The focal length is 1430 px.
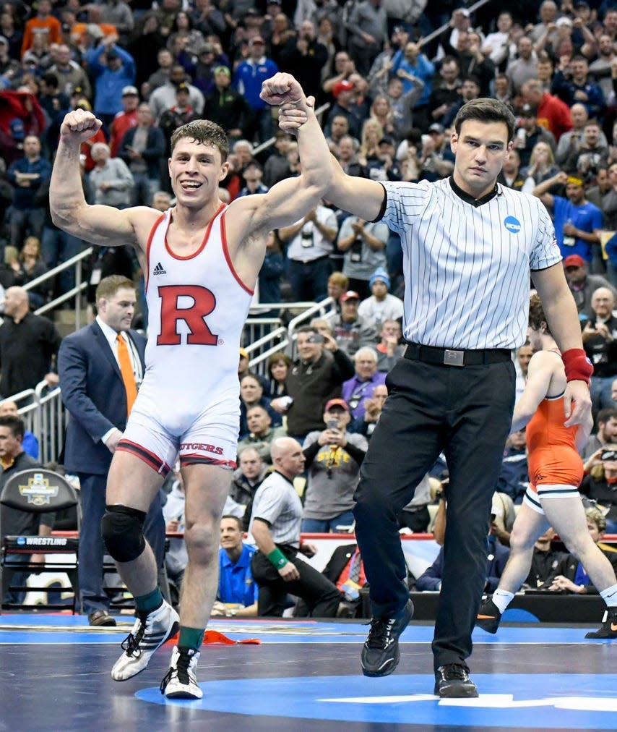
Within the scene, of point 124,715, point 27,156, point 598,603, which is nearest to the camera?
point 124,715

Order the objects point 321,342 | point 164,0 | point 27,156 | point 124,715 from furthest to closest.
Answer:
point 164,0
point 27,156
point 321,342
point 124,715

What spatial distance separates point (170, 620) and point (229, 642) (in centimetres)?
199

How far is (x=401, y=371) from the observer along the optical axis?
5355mm

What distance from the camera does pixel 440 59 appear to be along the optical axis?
1933 cm

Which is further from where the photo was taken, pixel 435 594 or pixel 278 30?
pixel 278 30

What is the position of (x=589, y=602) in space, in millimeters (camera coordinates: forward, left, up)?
(9852, -1934, -1621)

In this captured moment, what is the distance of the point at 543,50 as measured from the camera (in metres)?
18.3

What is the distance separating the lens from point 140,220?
5629 millimetres

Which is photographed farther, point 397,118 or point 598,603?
point 397,118

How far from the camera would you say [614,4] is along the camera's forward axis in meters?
20.2

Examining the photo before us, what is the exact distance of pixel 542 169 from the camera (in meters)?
15.6

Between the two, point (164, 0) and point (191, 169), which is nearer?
point (191, 169)

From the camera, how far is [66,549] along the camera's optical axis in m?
10.2

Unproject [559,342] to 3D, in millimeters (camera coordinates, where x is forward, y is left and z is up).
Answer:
(5652, -990, 93)

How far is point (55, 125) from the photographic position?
1836 cm

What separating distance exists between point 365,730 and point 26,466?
7.59 meters

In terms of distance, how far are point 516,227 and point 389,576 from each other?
4.54ft

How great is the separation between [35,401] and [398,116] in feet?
21.4

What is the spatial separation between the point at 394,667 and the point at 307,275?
1112 cm

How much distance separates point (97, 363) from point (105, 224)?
3.51 m

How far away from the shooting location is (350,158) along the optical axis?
53.7ft

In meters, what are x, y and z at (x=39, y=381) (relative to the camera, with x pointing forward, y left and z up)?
(15.26, 2.86, -0.17)
